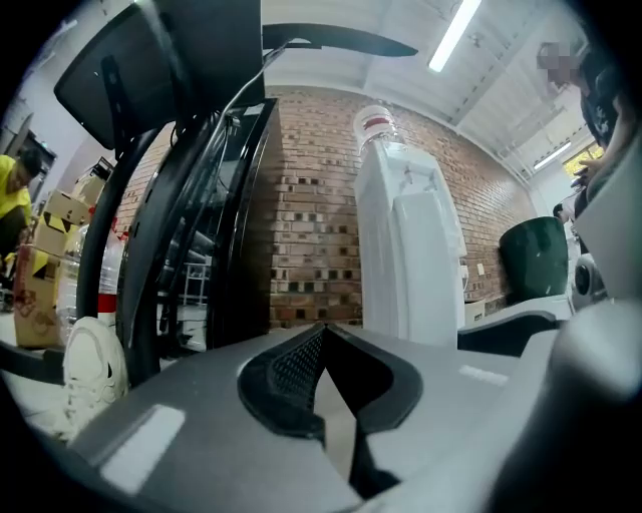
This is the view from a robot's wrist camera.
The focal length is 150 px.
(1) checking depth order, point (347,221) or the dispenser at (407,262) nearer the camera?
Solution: The dispenser at (407,262)
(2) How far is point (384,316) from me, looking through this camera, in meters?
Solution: 0.399 m
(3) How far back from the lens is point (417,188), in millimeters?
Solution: 457 mm
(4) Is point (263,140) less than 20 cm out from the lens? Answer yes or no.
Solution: No
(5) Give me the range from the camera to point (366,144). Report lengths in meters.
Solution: 0.608 m
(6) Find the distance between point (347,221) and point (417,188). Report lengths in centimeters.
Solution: 39.1 cm
